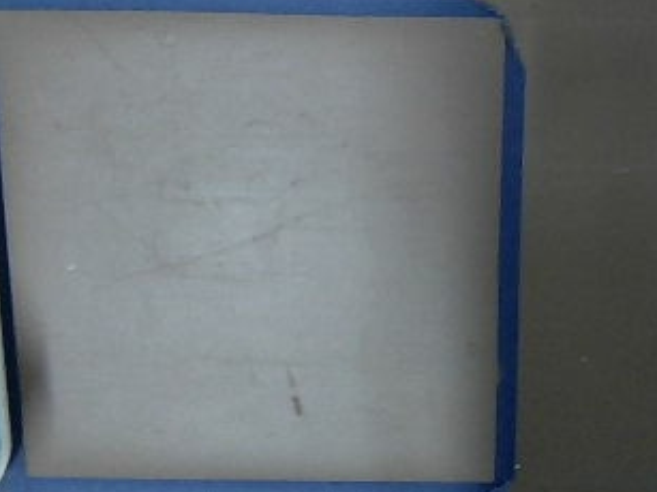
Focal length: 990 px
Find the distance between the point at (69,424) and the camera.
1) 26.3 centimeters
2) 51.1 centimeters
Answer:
2)
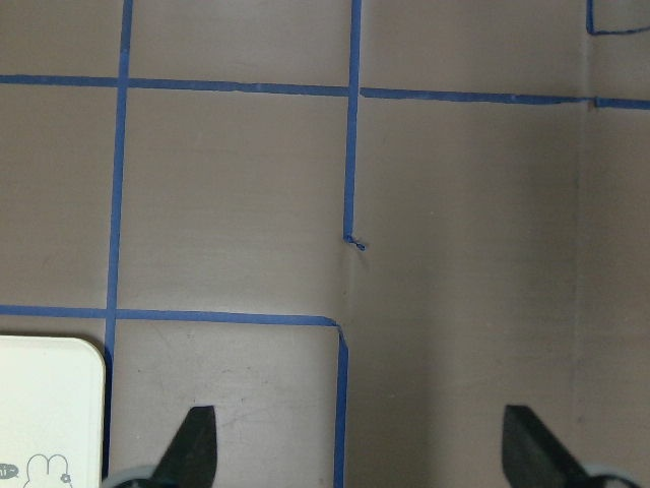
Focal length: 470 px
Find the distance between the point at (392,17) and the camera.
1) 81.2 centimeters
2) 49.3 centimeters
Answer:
2)
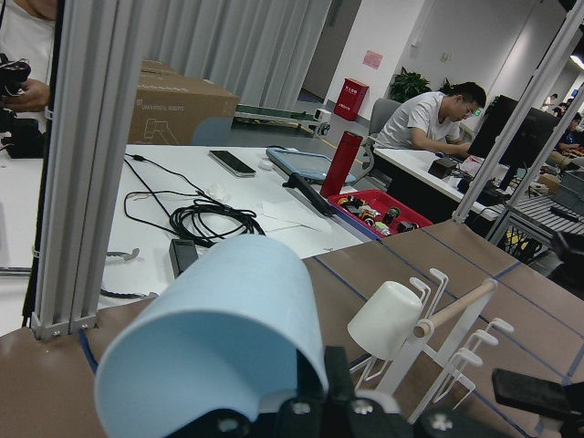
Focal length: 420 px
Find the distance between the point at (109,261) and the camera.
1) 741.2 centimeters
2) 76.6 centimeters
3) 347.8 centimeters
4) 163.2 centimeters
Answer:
2)
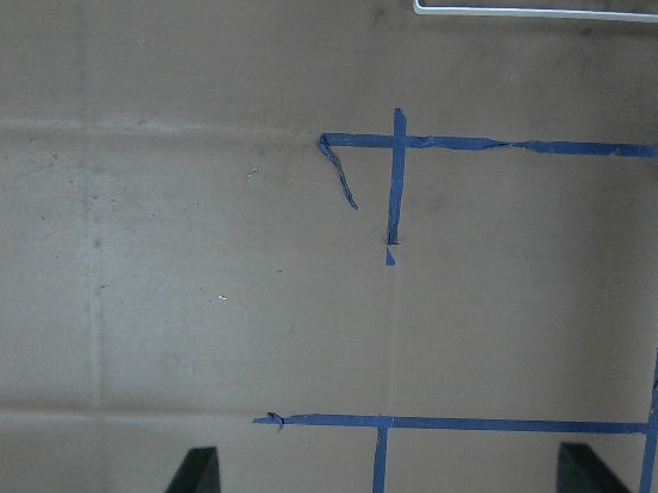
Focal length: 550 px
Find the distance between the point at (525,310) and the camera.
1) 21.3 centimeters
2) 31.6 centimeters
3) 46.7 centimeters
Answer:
3)
